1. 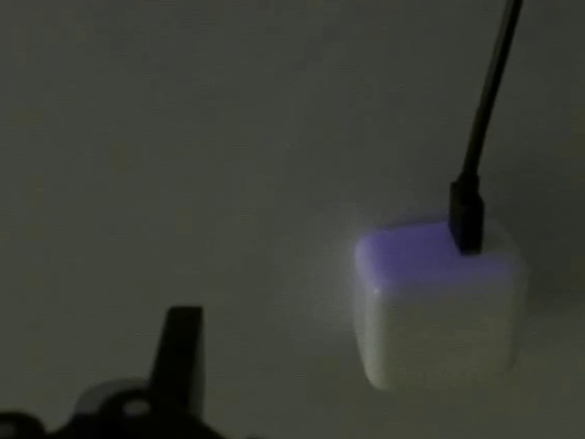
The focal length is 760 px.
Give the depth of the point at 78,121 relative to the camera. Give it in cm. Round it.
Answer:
~20 centimeters
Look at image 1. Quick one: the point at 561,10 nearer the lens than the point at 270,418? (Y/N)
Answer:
Y
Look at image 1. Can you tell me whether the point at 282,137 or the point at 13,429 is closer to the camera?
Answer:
The point at 13,429
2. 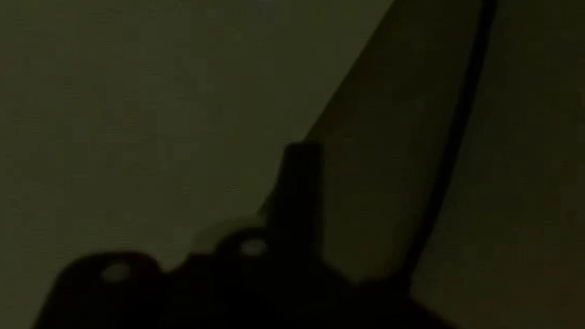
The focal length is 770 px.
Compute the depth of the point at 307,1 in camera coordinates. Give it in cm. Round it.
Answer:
~20 centimeters
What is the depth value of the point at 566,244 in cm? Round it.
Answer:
~22 centimeters
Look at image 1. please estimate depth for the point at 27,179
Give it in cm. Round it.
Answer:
~21 centimeters
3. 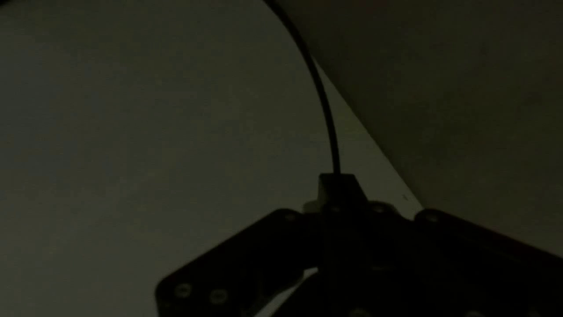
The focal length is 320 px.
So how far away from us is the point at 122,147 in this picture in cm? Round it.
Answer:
~22 centimeters
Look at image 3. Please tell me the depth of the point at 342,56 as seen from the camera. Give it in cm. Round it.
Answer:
~20 centimeters
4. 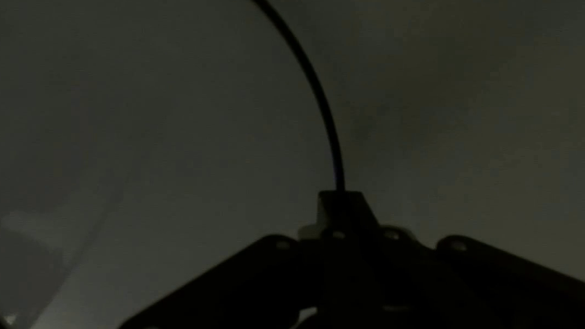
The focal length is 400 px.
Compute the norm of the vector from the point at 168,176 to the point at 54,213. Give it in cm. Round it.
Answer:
~6 centimeters
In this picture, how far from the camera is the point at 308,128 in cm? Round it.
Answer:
~18 centimeters
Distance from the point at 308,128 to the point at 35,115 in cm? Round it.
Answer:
~12 centimeters
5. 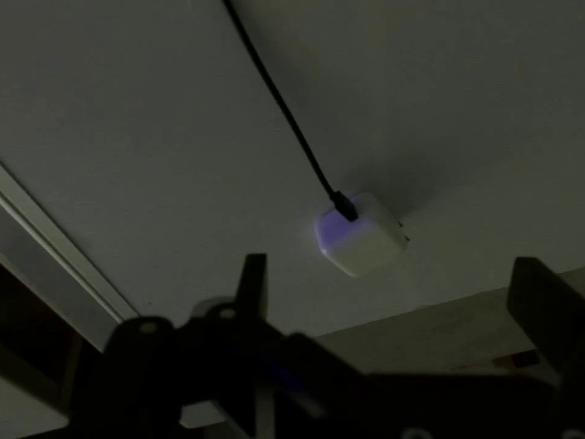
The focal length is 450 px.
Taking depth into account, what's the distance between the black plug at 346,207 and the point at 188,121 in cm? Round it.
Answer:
~10 centimeters
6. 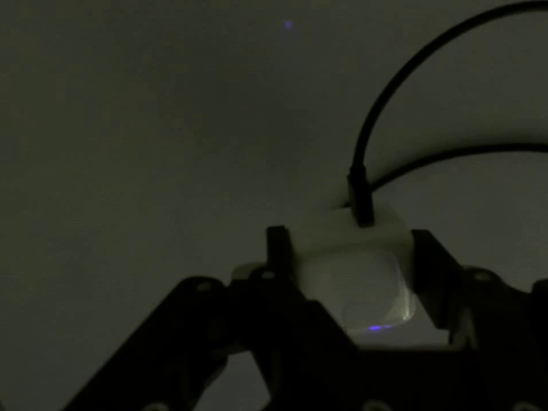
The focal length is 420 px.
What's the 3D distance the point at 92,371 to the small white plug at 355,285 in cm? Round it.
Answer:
~21 centimeters
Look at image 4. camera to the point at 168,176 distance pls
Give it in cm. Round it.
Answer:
~18 centimeters
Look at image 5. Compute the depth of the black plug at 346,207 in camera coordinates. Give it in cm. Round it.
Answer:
~27 centimeters
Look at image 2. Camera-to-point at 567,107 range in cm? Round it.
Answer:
~21 centimeters
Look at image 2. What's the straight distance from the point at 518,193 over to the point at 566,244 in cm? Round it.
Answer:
~2 centimeters
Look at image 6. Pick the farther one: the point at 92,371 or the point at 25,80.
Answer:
The point at 92,371
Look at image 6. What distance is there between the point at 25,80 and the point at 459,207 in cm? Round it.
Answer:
~22 centimeters
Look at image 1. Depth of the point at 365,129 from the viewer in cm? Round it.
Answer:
~21 centimeters
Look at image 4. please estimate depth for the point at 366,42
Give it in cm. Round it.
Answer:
~16 centimeters
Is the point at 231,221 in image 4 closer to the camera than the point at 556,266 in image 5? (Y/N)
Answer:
Y
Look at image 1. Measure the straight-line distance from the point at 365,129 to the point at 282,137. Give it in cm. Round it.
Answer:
~2 centimeters
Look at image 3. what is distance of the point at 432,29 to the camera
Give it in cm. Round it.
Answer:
~19 centimeters
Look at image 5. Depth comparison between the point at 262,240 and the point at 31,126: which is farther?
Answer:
The point at 262,240
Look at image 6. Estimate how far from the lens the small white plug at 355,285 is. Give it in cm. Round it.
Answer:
~15 centimeters
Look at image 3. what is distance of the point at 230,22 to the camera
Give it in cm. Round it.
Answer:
~18 centimeters
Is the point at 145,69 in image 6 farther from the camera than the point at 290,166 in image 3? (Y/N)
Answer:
N
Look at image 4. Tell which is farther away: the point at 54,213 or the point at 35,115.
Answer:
The point at 54,213
